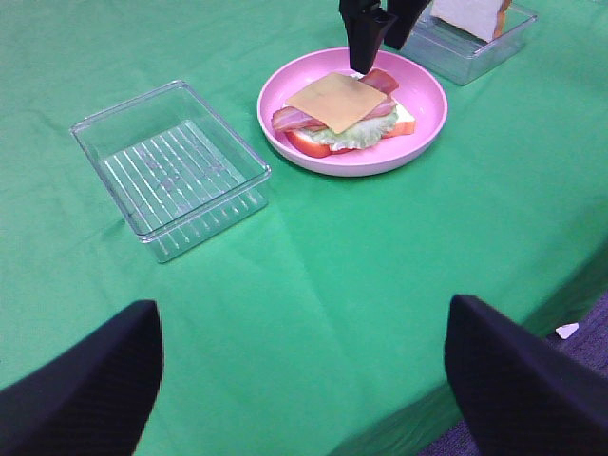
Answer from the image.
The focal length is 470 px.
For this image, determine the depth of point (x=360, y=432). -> roughly 33.6cm
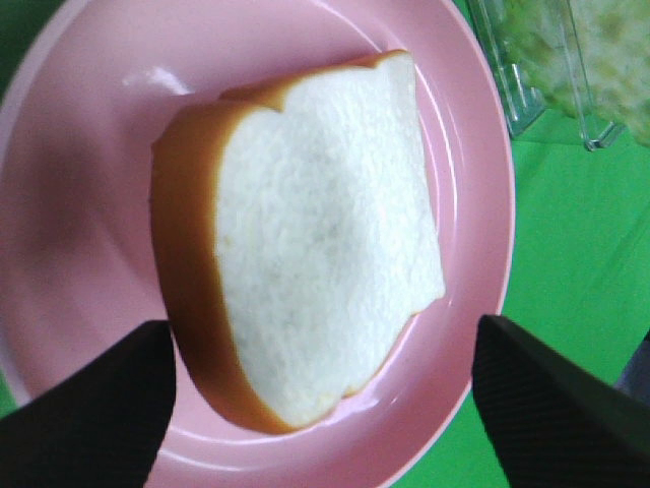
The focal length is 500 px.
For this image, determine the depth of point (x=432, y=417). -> roughly 22.0cm
